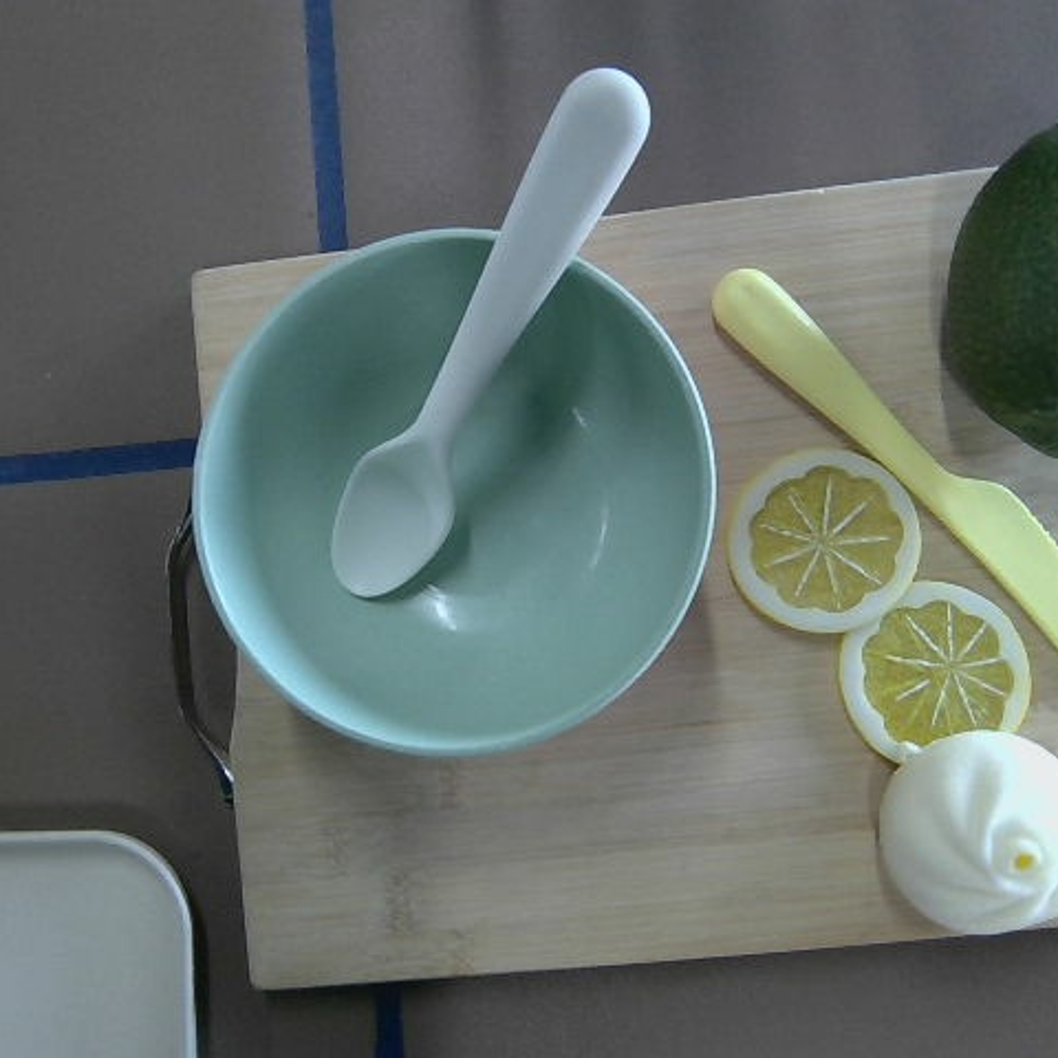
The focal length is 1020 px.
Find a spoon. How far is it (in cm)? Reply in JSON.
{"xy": [446, 486], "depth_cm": 28.9}
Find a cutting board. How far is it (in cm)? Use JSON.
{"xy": [668, 838], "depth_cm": 32.3}
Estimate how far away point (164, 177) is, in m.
0.362
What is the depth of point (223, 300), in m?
0.343
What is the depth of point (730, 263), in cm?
33.2
